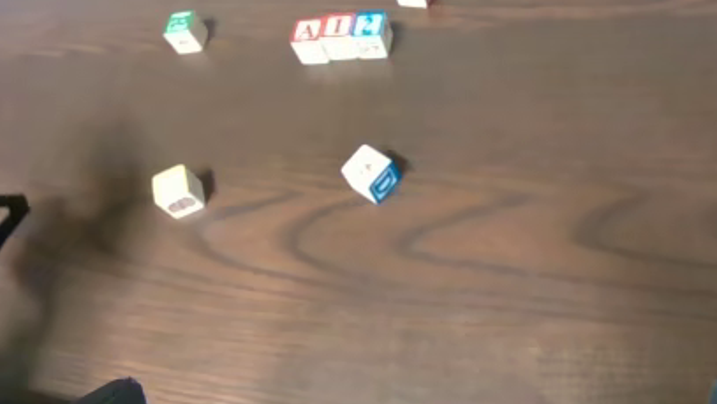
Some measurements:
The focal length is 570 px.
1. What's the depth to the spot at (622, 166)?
41.9 centimeters
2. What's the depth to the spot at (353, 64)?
55.7 centimeters
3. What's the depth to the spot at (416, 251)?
44.2 centimeters
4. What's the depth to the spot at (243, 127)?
56.1 centimeters
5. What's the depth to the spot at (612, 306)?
37.4 centimeters
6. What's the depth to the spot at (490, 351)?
38.7 centimeters
